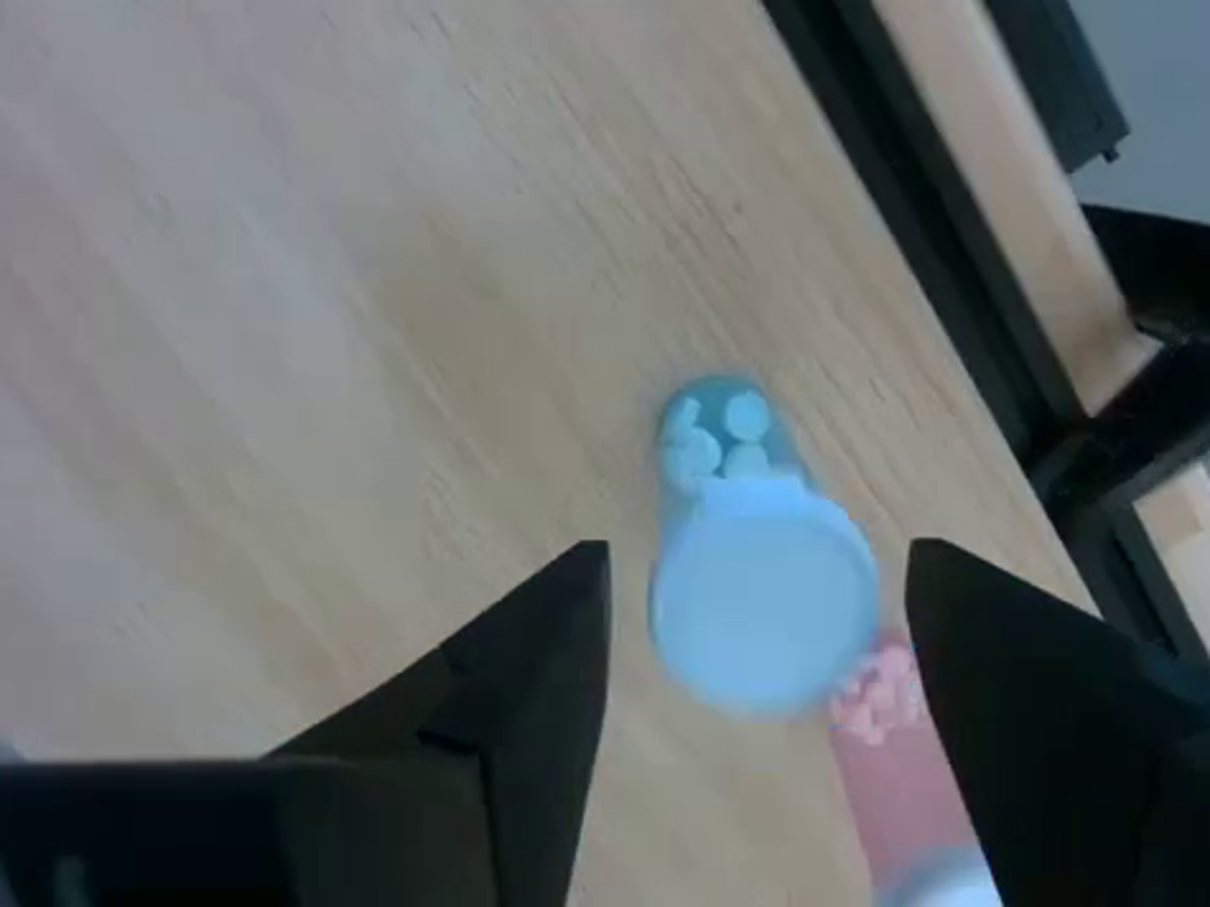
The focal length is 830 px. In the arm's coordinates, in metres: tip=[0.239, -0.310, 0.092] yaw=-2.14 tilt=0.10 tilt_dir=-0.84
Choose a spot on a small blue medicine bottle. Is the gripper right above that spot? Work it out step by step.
Small blue medicine bottle: at (757, 564)
Going straight down, the gripper lands at: (780, 582)
Error right in the image ≈ -0.005 m
Error up in the image ≈ 0.010 m
Image right, in the arm's axes = (cos(yaw), sin(yaw)) = (cos(-2.14), sin(-2.14)) = (-0.539, -0.842)
Image up, in the arm's axes = (-sin(yaw), cos(yaw)) = (0.842, -0.539)
Move = error right × image right + error up × image up = -0.005 × (-0.539, -0.842) + 0.010 × (0.842, -0.539) = (0.011, -0.001) m
New position = tip + move = (0.239, -0.310) + (0.011, -0.001) = (0.250, -0.311) m
Length of the move = √(0.011² + (-0.001)²) = 0.011 m
Lined up (within 0.02 m)? 0.011 < 0.02, so yes
